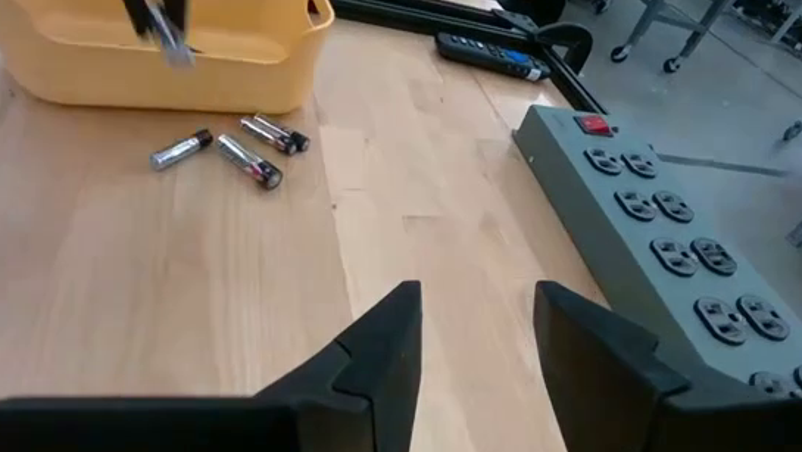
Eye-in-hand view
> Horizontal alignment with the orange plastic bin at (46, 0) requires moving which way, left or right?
The orange plastic bin at (46, 0) is positioned to the gripper's left.
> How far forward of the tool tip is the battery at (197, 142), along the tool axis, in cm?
Ignoring sideways offset, the battery at (197, 142) is ahead of the fingertips along the gripper's pointing direction by 20.9 centimetres.
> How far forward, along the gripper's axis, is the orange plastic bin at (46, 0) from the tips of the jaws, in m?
Moving straight along its axis, the tool tip reaches the level of the orange plastic bin at (46, 0) after 0.270 metres.
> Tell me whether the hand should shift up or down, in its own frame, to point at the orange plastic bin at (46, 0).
In the tool frame, pointing straight at the orange plastic bin at (46, 0) requires the gripper to move up.
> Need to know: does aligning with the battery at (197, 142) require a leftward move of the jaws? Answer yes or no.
Yes.
